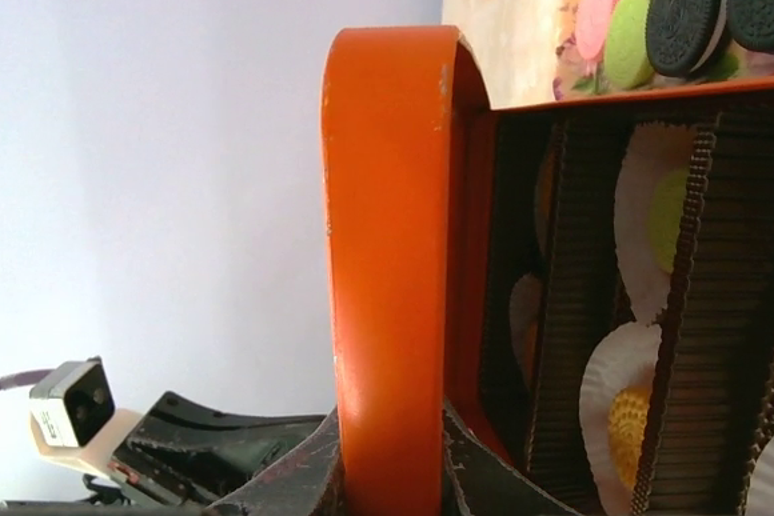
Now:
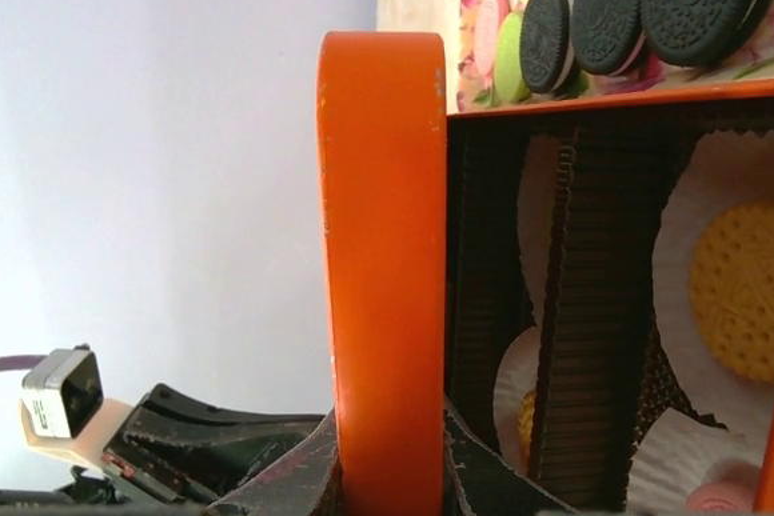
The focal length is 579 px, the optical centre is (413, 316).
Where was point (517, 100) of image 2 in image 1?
[632, 86]
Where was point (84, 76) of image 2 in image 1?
[144, 74]
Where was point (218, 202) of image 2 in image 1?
[273, 200]
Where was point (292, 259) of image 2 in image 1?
hidden
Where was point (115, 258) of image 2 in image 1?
[171, 256]
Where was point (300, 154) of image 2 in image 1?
hidden
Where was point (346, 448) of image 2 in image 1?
on the gripper
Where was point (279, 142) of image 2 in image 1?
hidden
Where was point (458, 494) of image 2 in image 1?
on the gripper
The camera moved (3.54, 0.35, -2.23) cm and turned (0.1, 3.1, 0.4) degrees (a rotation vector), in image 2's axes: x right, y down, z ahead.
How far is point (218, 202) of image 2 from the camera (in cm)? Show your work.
Match in image 1: (273, 200)
Lens distortion: small
Corrected for the turn = (273, 200) rotated by (-0.1, -3.1, -0.4) degrees = (239, 200)
Disparity in x = 239 - 218 = 21 px
Pixels from centre = 239 - 413 = -174 px
Depth = (focal length × move right - pixels from centre × move ahead) / disparity = (579 × 3.54 - (-174) × (-2.23)) / 21 = (2049.66 - 388.02) / 21 = 1661.64 / 21 = 79.1 cm
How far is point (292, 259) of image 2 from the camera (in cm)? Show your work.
Match in image 1: hidden, so can't triangulate
Estimated depth ≈ 83.8 cm
